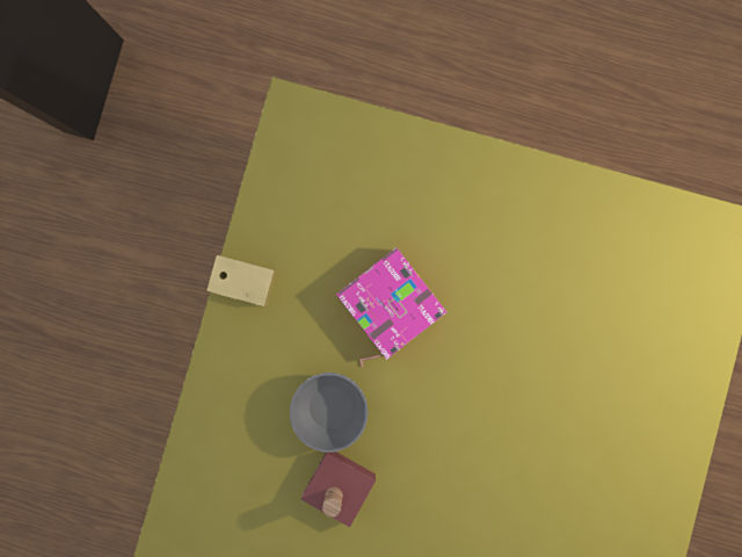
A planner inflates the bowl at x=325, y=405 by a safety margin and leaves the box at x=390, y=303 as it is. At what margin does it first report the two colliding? 6.5 cm.
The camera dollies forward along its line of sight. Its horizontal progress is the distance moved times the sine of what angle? 2 degrees.
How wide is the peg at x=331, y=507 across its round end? 2.9 cm.
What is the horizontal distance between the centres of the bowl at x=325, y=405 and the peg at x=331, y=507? 14.1 cm.
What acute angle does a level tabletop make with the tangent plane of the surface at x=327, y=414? 0 degrees.
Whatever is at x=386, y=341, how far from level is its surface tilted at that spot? 0 degrees.
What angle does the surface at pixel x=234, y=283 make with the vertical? 90 degrees.
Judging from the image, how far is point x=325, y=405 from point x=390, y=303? 21.4 cm.
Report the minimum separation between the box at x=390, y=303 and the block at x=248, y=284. 11.5 cm.
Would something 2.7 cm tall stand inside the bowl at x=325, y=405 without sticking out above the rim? Yes.
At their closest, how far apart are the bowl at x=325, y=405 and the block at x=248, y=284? 14.4 cm.
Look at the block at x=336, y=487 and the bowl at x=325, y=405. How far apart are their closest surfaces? 0.6 cm.
